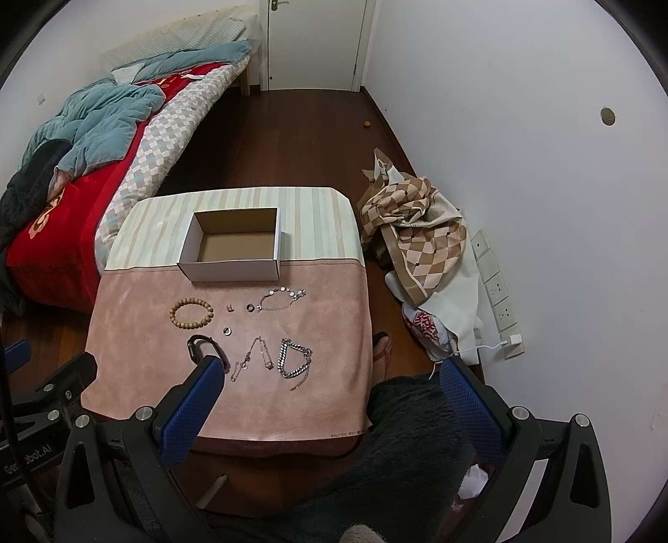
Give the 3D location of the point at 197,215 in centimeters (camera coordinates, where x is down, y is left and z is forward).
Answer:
(-13.6, 26.9, 45.2)

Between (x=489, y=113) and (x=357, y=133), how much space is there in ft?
3.61

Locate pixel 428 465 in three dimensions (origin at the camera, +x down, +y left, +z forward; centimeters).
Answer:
(23.0, -12.2, 24.9)

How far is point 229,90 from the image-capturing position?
1.75 m

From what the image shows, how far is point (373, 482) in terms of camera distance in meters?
0.26

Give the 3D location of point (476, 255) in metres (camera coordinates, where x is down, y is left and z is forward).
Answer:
(-0.102, -0.518, 0.816)

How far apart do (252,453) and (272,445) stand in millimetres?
39

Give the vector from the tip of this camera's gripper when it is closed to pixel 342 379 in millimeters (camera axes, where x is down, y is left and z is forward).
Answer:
(119, -15, 269)

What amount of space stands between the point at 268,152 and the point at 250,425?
56.41 inches

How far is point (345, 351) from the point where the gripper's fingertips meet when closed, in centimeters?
30.3

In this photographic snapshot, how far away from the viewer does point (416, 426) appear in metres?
0.32

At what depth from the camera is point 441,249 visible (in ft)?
2.68

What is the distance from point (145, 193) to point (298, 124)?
4.297 feet

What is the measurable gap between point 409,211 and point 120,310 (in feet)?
2.94

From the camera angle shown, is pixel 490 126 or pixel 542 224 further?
pixel 490 126

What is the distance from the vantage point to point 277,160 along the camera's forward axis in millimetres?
1311

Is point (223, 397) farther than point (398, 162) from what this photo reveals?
No

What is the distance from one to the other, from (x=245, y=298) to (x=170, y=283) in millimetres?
170

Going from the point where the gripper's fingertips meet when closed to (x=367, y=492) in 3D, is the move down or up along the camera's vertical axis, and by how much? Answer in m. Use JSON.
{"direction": "down", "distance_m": 0.231}

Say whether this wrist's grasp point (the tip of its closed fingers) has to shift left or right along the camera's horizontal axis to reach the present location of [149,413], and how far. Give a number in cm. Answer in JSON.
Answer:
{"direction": "left", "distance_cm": 6.2}

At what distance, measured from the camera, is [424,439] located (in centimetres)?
29.0

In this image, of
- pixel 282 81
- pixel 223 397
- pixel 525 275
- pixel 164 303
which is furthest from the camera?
pixel 282 81

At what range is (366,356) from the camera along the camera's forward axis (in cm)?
44.8

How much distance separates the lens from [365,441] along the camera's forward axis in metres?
0.37

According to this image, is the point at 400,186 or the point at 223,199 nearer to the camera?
the point at 223,199

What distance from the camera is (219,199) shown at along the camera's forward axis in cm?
55.3

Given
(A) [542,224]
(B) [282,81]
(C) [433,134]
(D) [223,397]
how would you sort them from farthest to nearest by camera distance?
(B) [282,81] > (C) [433,134] > (A) [542,224] > (D) [223,397]
